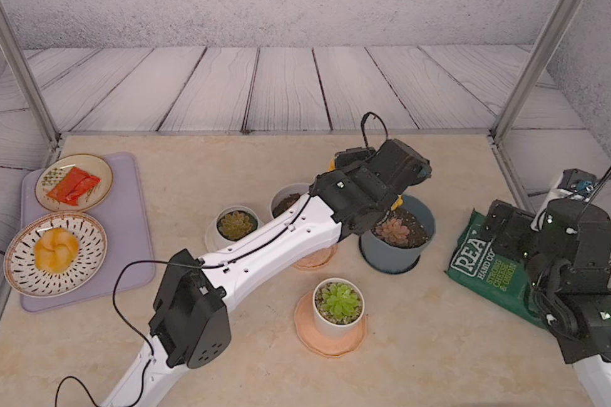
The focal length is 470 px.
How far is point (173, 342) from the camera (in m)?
0.576
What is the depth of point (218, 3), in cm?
99.9
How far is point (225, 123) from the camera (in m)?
1.250
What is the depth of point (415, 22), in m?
1.029
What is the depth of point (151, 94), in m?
1.186
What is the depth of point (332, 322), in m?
0.819
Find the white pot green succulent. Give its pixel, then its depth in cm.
(338, 303), 81.5 cm
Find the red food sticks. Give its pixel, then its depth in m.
(74, 183), 1.098 m
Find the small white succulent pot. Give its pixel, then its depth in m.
(236, 221), 0.954 m
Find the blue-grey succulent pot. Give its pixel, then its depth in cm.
(397, 243), 91.3 cm
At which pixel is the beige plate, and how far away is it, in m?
(53, 171), 1.127 m
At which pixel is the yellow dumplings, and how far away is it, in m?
(57, 250), 0.974 m
